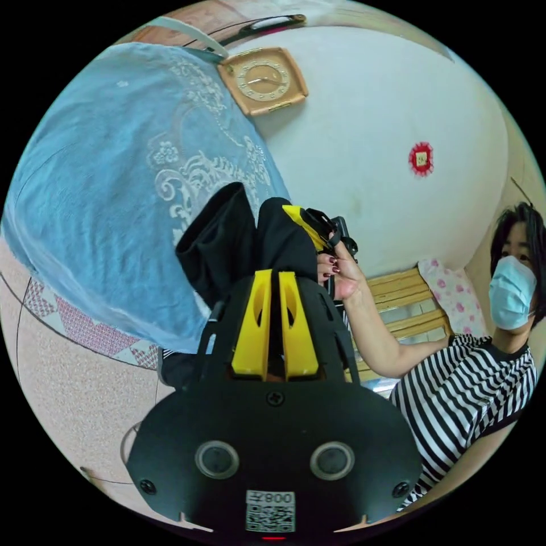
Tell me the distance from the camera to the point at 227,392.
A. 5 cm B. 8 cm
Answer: A
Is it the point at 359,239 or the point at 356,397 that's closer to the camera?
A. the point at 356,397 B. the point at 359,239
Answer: A
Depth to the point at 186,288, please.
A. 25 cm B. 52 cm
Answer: A
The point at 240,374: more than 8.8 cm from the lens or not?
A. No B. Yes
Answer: A
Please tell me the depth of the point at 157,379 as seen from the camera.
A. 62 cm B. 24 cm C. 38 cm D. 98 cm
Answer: A
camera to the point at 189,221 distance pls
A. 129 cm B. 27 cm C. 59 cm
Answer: B
